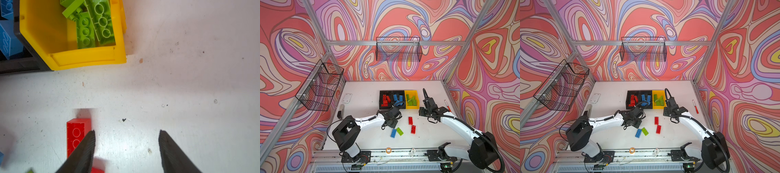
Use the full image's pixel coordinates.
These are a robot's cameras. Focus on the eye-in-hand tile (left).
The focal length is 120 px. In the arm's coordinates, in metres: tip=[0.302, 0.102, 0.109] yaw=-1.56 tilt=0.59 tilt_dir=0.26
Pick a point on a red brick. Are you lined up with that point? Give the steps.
Red brick: at (77, 130)
Spot straight below the gripper: (134, 110)
Gap right in the image ≈ -0.086 m
Gap up in the image ≈ -0.025 m
Image right, in the arm's axes = (cos(yaw), sin(yaw)) = (cos(-1.56), sin(-1.56)) = (0.011, -1.000)
Image up, in the arm's axes = (-sin(yaw), cos(yaw)) = (1.000, 0.011)
Move = gap right × image right + gap up × image up = -0.086 × (0.011, -1.000) + (-0.025) × (1.000, 0.011) = (-0.026, 0.086) m
Target = tip + move = (0.302, 0.102) + (-0.026, 0.086) = (0.276, 0.188) m
Length of the move = √((-0.026)² + 0.086²) = 0.090 m
Lined up (within 0.02 m)? 0.090 ≥ 0.02, so no
